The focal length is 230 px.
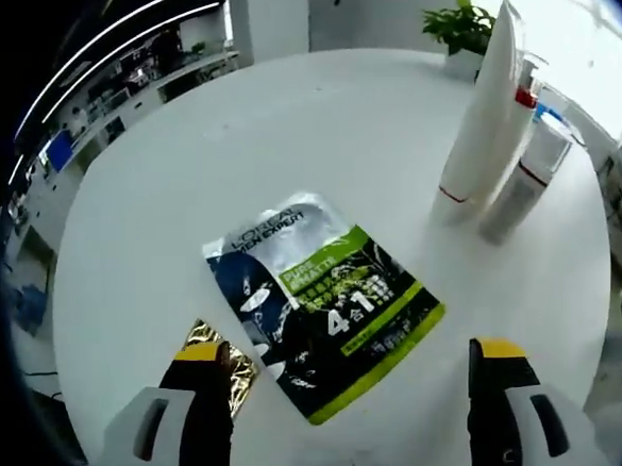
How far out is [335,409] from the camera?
0.104m

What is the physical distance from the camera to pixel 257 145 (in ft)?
0.890

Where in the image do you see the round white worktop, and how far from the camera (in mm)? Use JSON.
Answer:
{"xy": [194, 187], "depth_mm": 238}

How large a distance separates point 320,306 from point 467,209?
5.63 inches

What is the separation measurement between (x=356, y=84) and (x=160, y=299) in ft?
1.654

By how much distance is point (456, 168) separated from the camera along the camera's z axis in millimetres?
130

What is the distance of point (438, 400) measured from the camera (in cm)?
9.4

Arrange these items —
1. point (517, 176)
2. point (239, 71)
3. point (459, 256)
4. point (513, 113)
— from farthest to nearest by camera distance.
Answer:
point (239, 71), point (459, 256), point (517, 176), point (513, 113)

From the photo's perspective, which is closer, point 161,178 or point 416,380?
point 416,380

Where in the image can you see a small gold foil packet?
(231, 356)

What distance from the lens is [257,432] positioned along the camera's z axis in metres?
0.098

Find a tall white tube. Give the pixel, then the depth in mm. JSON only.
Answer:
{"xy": [481, 123], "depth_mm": 94}

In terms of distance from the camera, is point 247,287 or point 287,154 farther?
point 287,154

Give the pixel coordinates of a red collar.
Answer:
(525, 97)

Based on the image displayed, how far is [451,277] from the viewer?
0.143 metres

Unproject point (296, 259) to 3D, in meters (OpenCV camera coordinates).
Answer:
(-0.011, 0.019, 0.167)

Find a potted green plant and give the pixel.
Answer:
(458, 28)

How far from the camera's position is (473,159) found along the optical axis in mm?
115

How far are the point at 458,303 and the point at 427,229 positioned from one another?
6.8 centimetres

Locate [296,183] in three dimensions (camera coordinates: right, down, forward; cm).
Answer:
(-1.5, -4.8, 21.8)

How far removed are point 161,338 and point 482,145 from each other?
0.900ft

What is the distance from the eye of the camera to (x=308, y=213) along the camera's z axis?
0.633 ft
